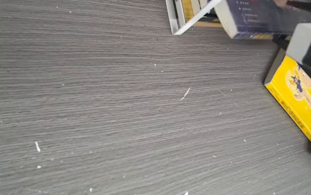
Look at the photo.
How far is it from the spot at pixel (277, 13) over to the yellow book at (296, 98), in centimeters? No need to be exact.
16 cm
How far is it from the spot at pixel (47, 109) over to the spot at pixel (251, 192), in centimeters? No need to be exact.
29 cm
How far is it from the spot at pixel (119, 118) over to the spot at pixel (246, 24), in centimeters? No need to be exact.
19 cm
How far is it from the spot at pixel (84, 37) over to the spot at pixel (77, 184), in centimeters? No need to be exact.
15 cm
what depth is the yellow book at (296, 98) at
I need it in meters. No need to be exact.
0.42 m
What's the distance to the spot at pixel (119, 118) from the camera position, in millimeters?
297 mm
